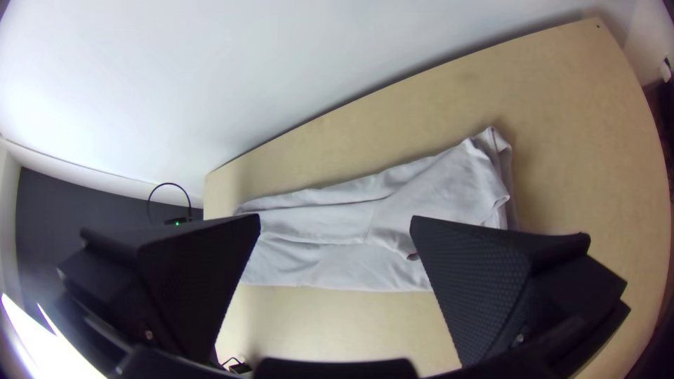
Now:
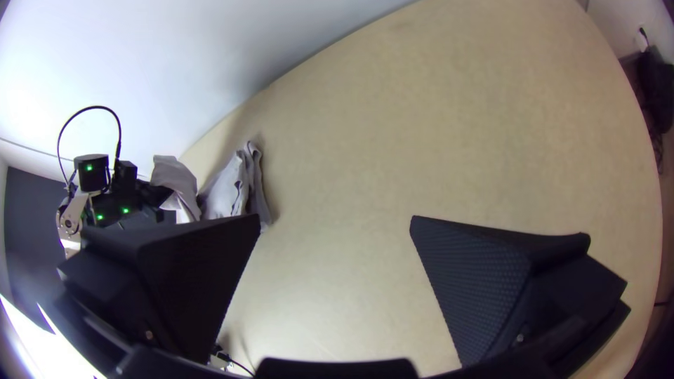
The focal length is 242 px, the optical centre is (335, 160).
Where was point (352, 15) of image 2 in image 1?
[412, 53]
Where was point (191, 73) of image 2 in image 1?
[228, 100]
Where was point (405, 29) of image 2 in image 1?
[473, 81]
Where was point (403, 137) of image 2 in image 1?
[468, 202]
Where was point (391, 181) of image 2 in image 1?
hidden
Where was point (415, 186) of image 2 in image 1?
hidden
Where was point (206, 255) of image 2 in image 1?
on the gripper
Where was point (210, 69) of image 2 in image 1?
[251, 97]
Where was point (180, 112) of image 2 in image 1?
[212, 135]
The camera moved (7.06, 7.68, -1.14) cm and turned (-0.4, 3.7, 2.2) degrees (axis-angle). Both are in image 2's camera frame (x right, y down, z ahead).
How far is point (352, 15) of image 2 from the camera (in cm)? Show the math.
Match in image 1: (412, 53)
Lens distortion: too large to triangulate
Depth ≈ 38.9 cm
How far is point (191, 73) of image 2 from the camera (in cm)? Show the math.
Match in image 1: (228, 100)
Lens distortion: too large to triangulate
Depth ≈ 44.2 cm
